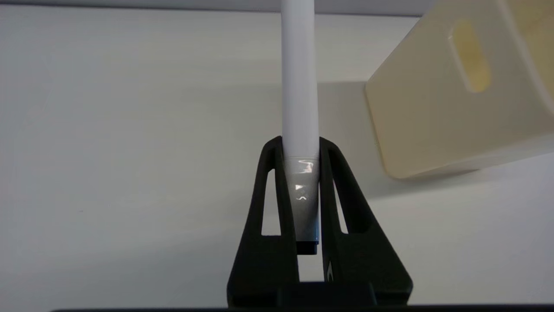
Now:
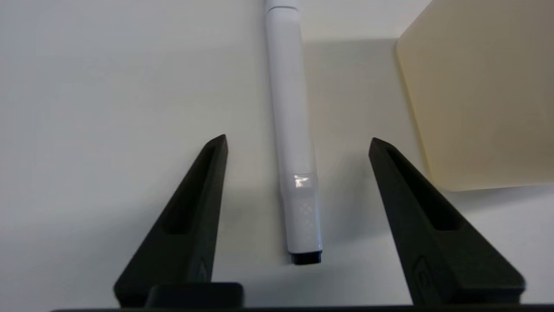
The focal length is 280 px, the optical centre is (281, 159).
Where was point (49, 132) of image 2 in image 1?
[154, 135]
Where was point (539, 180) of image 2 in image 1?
[434, 165]
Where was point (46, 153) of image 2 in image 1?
[153, 147]
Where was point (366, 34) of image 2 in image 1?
[347, 79]
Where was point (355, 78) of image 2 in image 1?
[339, 107]
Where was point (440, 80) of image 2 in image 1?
[388, 110]
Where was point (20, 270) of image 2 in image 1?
[141, 212]
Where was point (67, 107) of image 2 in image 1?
[164, 120]
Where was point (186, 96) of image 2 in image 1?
[233, 116]
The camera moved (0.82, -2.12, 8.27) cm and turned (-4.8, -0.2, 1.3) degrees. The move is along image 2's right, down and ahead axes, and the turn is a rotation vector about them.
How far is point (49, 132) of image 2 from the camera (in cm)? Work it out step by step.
Match in image 1: (154, 135)
Lens distortion: small
With the camera's turn undone = (154, 135) rotated by (4.8, 0.2, -1.3) degrees = (153, 114)
Disparity in x = 153 - 49 = 104 px
Pixels from centre = 153 - 281 = -128 px
Depth = (focal length * move right - pixels from centre * move ahead) / disparity = (280 * 0.82 - (-128) * 8.27) / 104 = (229.6 - (-1058.56)) / 104 = 1288.16 / 104 = 12.4 cm
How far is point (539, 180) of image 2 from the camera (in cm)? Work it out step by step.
Match in image 1: (434, 165)
Lens distortion: small
With the camera's turn undone = (434, 165) rotated by (4.8, 0.2, -1.3) degrees = (435, 138)
Disparity in x = 435 - 539 = -104 px
Pixels from centre = 435 - 281 = 154 px
Depth = (focal length * move right - pixels from centre * move ahead) / disparity = (280 * 0.82 - 154 * 8.27) / (-104) = (229.6 - 1273.58) / (-104) = -1043.98 / (-104) = 10.0 cm
